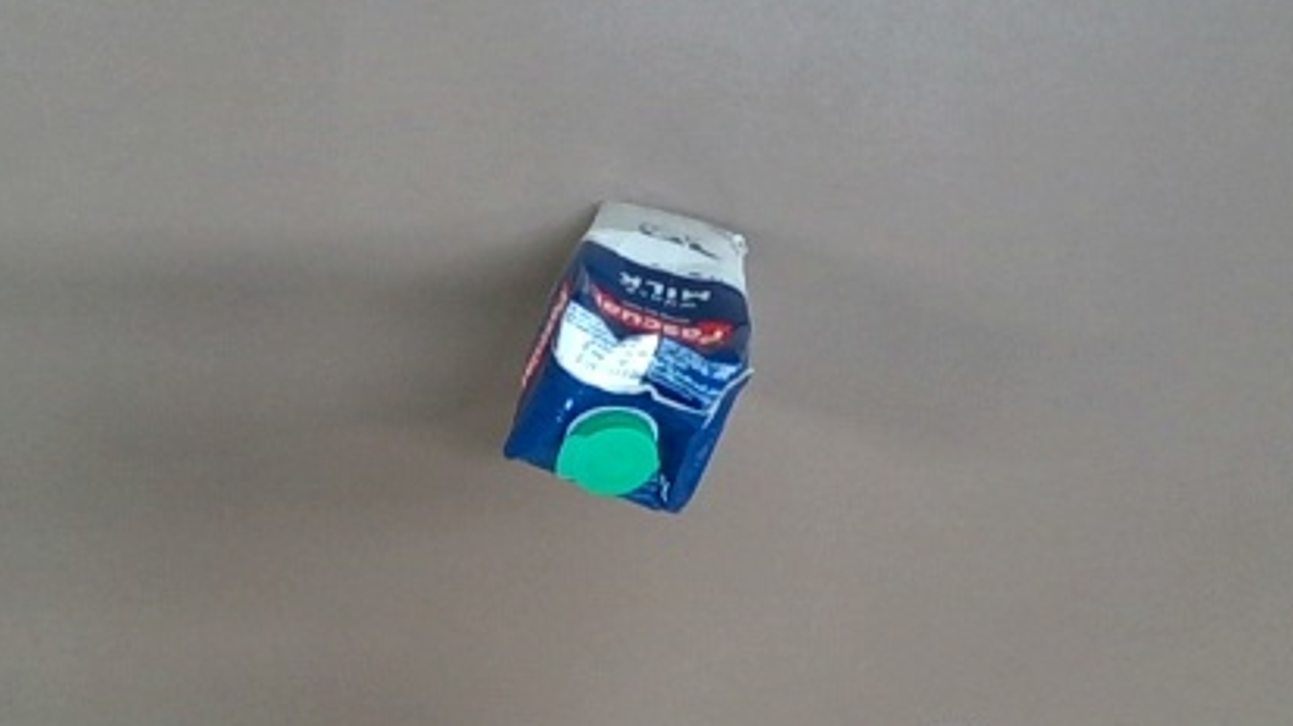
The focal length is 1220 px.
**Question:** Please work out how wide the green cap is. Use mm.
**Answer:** 33

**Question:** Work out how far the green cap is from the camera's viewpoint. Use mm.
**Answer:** 414

